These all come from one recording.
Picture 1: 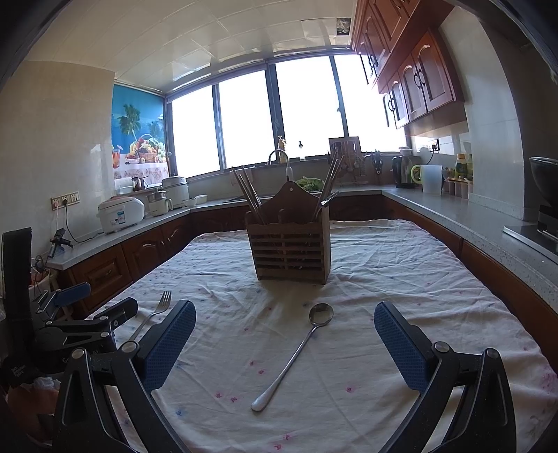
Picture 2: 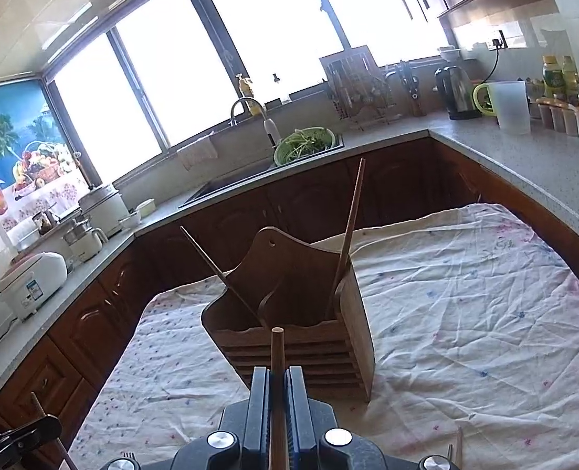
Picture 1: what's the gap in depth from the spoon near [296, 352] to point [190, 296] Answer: About 15.4 cm further away.
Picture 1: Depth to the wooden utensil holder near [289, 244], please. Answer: I'd say 38.5 cm.
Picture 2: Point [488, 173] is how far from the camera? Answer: Around 68.4 cm.
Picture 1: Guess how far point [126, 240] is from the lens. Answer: Looks like 97.0 cm.
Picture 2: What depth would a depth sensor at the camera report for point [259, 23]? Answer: 166.9 cm or so.
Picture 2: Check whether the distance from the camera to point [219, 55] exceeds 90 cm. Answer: yes
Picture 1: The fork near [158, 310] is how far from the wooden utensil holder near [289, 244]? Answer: That's roughly 27.8 cm.
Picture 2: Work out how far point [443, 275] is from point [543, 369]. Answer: That's roughly 21.5 cm.
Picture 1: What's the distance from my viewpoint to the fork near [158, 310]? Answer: 33.8 cm or so.
